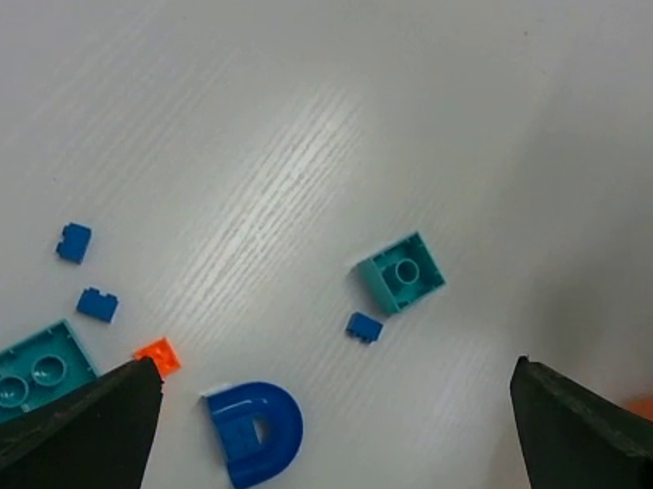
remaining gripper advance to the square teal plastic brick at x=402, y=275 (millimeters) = 136
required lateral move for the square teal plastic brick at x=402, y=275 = right
